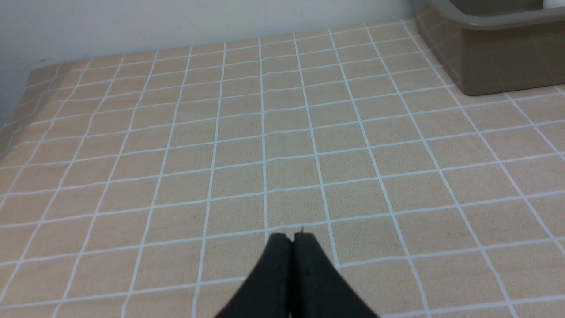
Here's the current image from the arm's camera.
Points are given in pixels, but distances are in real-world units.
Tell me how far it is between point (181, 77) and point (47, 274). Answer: 280 mm
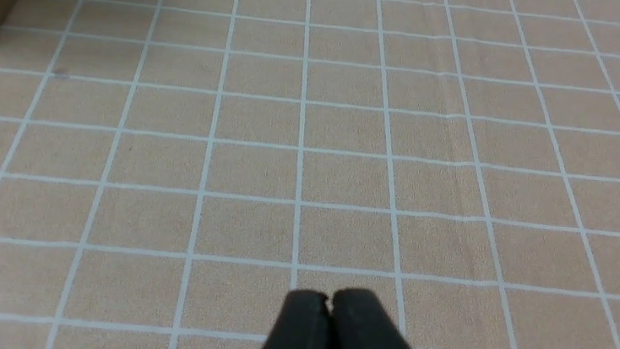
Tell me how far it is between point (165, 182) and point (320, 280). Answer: 93 mm
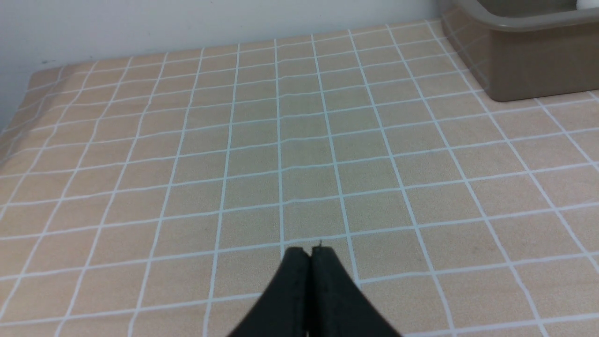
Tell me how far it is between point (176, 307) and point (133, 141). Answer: 206 mm
